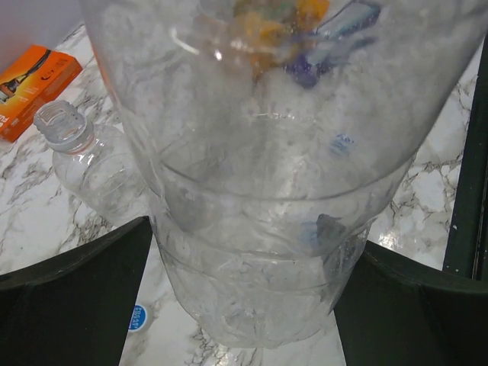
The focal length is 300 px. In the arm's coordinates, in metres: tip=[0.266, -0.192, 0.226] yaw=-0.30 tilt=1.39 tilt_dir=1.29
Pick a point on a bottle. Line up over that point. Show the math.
Bottle: at (94, 164)
Spot straight below the gripper: (260, 295)
Offset right in the picture ~ -0.112 m
Offset up in the picture ~ 0.067 m
Picture right, in the arm's axes = (cos(yaw), sin(yaw)) = (cos(-0.30), sin(-0.30)) = (0.955, -0.296)
Picture up, in the arm's axes = (-sin(yaw), cos(yaw)) = (0.296, 0.955)
Move = offset right * picture right + offset up * picture up = -0.112 * (0.955, -0.296) + 0.067 * (0.296, 0.955) = (-0.087, 0.097) m
Target = tip + move = (0.266, -0.192) + (-0.087, 0.097) = (0.179, -0.095) m
Distance to move = sqrt((-0.087)**2 + 0.097**2) = 0.130 m
Lined up already (within 0.02 m)? 0.130 >= 0.02, so no
